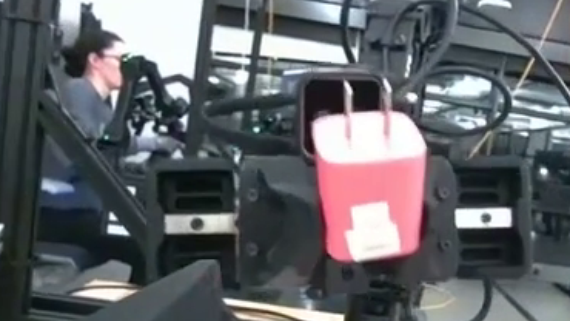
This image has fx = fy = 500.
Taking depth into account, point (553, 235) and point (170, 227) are 4.63 metres apart.
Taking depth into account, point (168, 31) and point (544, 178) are 3.24 metres apart.
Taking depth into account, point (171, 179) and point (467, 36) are 4.52 metres apart.
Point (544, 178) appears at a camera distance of 4.13 metres.
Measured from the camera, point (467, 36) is 4.30 metres away.
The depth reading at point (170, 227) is 0.24 metres.
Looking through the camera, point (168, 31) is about 3.43 metres away.
